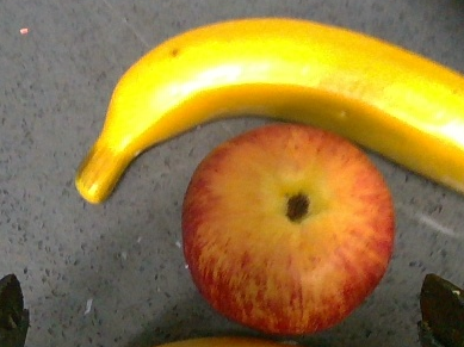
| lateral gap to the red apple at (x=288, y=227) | right: 25mm |
